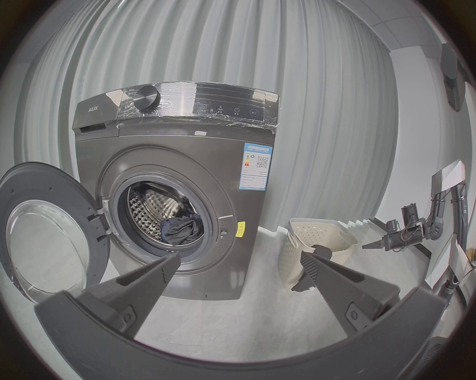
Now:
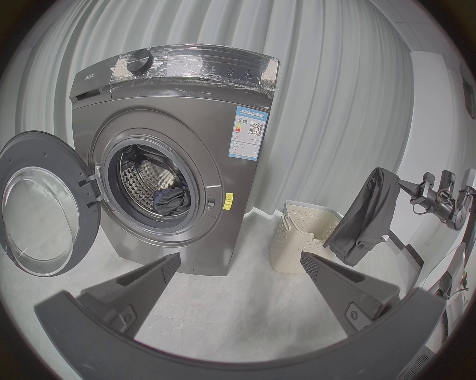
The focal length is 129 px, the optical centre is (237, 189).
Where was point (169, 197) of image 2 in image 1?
[179, 227]
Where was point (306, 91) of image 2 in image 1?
[297, 111]
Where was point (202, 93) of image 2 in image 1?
[211, 132]
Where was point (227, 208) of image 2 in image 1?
[240, 235]
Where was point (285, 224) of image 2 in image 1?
[292, 242]
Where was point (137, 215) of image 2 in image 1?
[147, 247]
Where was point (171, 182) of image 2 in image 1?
[176, 210]
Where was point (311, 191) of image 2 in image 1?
[312, 204]
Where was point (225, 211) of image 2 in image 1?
[237, 238]
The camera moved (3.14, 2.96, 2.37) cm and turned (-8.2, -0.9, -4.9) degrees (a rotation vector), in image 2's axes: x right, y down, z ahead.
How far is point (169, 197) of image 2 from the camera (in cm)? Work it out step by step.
Same point in image 1: (179, 227)
Lens distortion: too large to triangulate
Depth by eye ≈ 45.3 cm
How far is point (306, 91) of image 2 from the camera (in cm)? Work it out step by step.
Same point in image 1: (297, 111)
Lens distortion: too large to triangulate
Depth by eye ≈ 65.1 cm
